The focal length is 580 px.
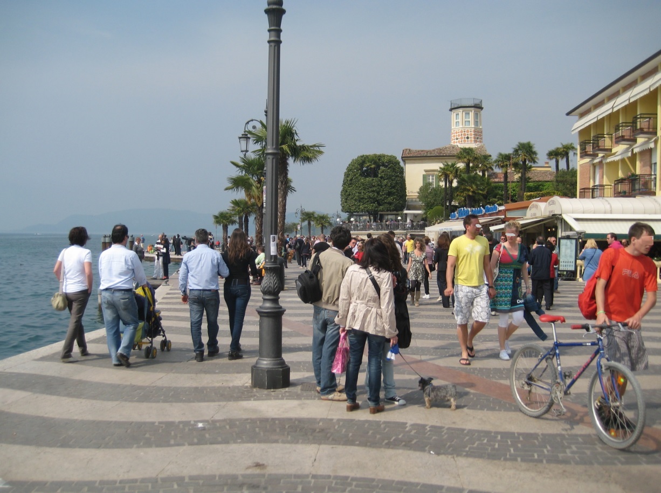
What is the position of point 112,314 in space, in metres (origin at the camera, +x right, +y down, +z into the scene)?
(-2.82, 0.88, 7.51)

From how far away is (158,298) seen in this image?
16.0 meters

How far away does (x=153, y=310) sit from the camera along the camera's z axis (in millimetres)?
8305

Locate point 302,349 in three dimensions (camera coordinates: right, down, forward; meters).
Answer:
(-0.42, 1.55, 8.73)

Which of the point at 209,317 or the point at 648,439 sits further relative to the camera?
the point at 209,317

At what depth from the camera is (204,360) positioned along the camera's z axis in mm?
8016

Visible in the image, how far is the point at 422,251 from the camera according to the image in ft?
48.4

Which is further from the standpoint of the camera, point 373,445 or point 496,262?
point 496,262

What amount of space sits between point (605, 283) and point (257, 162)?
2132cm

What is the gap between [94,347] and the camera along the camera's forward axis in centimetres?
894

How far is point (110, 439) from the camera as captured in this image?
498cm

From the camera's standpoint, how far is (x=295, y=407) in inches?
228

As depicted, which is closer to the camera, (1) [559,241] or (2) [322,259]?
(2) [322,259]

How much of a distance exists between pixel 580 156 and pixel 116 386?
36.9m

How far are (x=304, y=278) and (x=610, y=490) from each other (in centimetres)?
329

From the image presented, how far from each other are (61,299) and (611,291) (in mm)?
6565

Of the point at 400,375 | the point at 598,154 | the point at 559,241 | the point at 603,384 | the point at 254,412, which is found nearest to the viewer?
the point at 603,384

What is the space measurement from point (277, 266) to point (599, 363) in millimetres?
3427

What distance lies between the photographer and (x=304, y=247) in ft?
94.3

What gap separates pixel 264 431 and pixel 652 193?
28.3 meters

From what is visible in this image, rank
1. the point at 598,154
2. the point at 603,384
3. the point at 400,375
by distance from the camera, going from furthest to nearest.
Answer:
1. the point at 598,154
2. the point at 400,375
3. the point at 603,384

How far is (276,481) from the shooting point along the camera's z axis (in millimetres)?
4129

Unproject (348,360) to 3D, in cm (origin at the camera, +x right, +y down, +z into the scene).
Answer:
(17, 112, 571)
